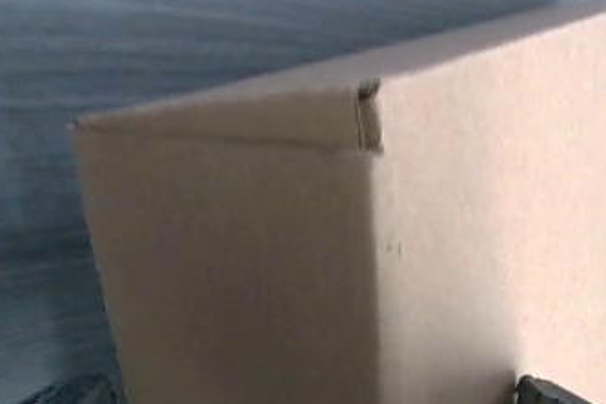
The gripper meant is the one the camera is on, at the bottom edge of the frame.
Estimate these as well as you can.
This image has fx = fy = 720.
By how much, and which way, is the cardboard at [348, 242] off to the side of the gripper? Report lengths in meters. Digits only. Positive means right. 0.006
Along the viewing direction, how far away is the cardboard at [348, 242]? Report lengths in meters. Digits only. 0.093
